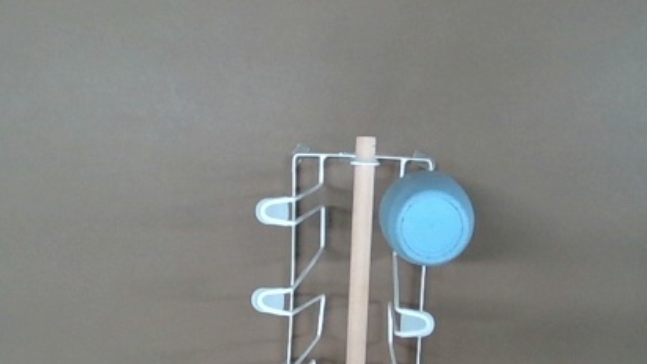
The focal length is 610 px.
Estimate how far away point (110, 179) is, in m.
0.603
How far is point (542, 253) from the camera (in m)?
0.588
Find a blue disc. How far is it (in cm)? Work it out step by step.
Position in the image: (426, 218)
Opposite edges: (394, 251), (460, 185)
Size in pixels = sqrt((460 - 394)^2 + (251 - 185)^2) = 93 px
True size ≈ 6.7 cm
Depth = focal length * true size / size in pixels = 610 * 6.7 / 93 = 43.9 cm
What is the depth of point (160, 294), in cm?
61.9
